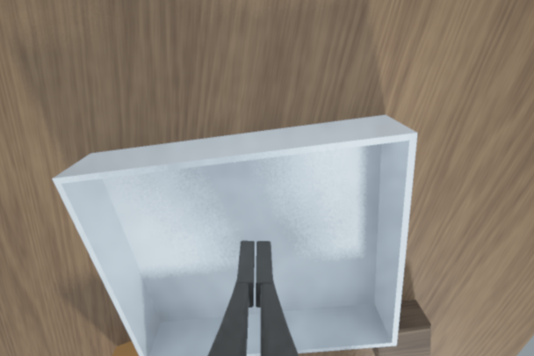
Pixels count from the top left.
Checking alignment with the tray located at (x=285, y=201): does the arm go left or right?
Answer: right
Checking alignment with the block located at (x=408, y=335): does the arm go left or right?
Answer: right
Checking alignment with the point at (x=44, y=317): does the arm go left or right?
Answer: left
Checking alignment with the point at (x=195, y=31): does the arm go left or right?
Answer: left
What depth would a depth sensor at the camera report for the tray, in centimeters? A rough figure will do. Leave out the unit.
Answer: 15
from the fingertips, is the point at (x=261, y=227) under 3 centimetres away
(Y/N)
Answer: Y
